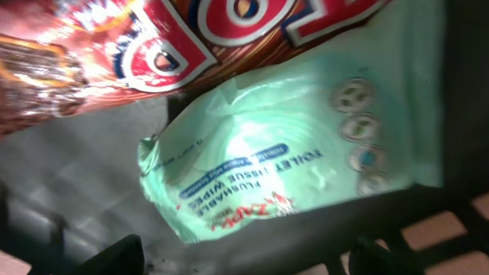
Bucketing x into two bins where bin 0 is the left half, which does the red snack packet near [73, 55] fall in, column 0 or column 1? column 0
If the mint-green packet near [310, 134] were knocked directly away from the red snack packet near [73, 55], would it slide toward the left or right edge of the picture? right
